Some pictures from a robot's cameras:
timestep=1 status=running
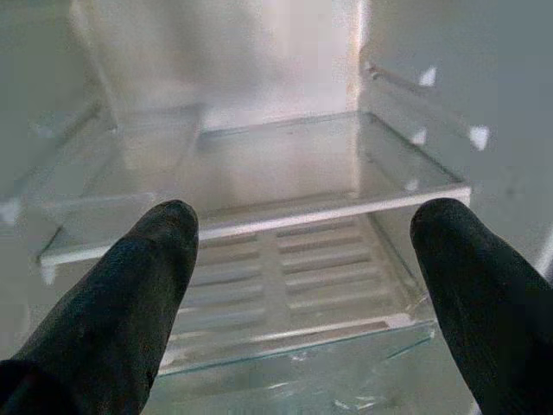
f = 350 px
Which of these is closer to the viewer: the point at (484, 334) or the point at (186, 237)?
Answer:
the point at (484, 334)
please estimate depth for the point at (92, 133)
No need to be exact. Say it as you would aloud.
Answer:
four hundred seventeen millimetres
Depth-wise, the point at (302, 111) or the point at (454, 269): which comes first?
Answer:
the point at (454, 269)
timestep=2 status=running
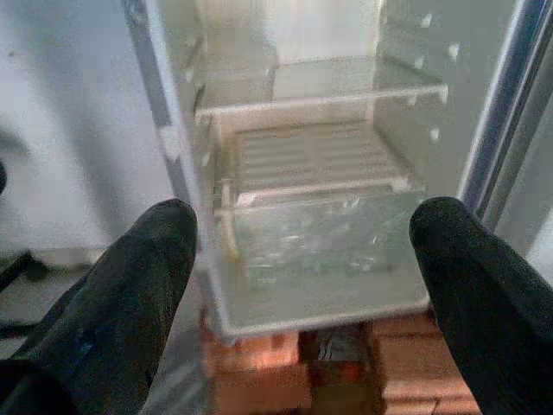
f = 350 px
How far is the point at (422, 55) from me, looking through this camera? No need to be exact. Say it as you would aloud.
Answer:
five hundred forty-five millimetres
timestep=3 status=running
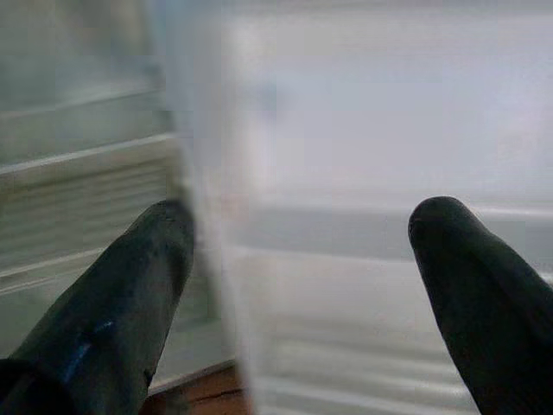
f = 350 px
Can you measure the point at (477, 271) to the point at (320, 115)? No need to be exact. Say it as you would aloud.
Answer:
two hundred thirty-five millimetres
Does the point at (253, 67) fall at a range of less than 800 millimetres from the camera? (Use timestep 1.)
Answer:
yes
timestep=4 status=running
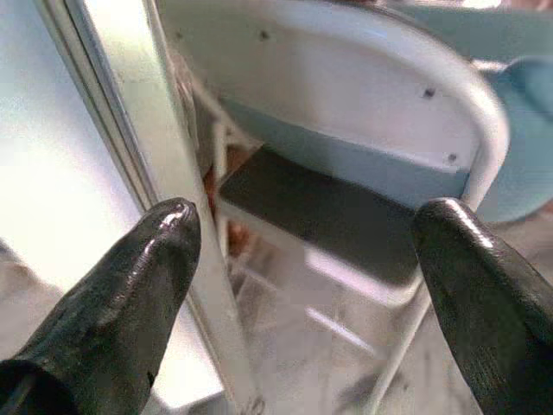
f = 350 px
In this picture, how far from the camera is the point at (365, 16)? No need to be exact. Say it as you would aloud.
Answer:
two hundred thirty-three millimetres
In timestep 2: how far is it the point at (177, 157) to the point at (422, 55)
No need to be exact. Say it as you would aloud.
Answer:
four hundred twenty millimetres
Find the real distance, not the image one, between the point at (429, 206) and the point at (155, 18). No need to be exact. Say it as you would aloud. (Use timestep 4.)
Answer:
one hundred fifty-nine millimetres
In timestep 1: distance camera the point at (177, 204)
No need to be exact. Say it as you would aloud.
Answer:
ninety-eight millimetres
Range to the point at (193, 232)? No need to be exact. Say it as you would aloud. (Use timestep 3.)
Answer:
one hundred one millimetres
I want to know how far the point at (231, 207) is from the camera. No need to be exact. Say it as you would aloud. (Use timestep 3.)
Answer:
two hundred ninety-seven millimetres
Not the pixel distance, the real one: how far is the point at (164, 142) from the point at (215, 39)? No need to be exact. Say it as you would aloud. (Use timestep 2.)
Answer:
three hundred fifty-three millimetres
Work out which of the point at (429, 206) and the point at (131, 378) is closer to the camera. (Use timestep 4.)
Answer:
the point at (131, 378)
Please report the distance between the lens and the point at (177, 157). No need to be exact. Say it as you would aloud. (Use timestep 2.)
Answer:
four hundred twenty-three millimetres
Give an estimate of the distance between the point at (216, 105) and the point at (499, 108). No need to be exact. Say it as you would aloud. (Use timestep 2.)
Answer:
three hundred seventy-seven millimetres
